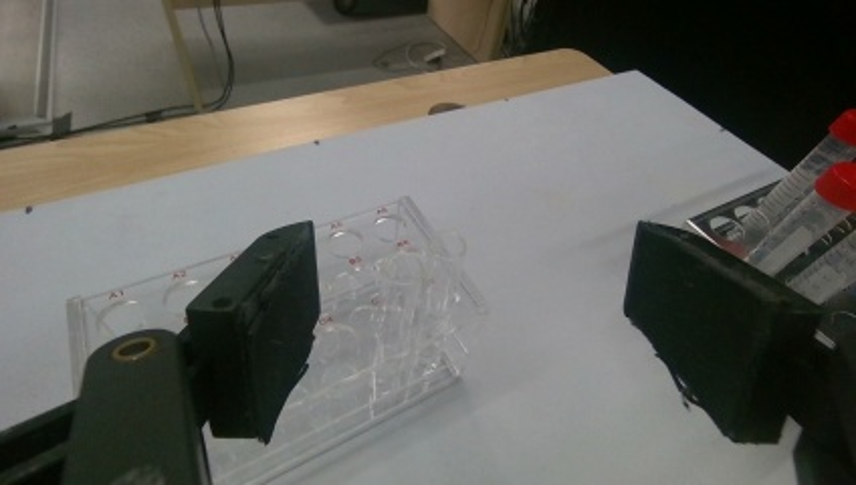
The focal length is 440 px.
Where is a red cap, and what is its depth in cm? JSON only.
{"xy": [836, 182], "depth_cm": 18.5}
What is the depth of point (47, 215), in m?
0.289
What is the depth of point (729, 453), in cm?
23.6
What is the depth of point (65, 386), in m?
0.221
